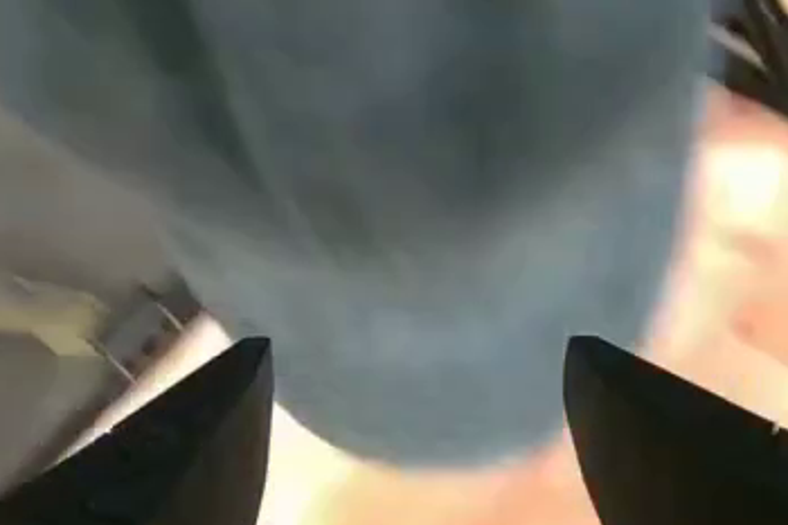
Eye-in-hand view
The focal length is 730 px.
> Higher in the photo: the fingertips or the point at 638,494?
the fingertips
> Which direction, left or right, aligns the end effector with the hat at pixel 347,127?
left
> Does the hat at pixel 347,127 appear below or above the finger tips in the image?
above
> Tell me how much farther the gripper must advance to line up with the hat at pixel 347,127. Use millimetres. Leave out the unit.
7
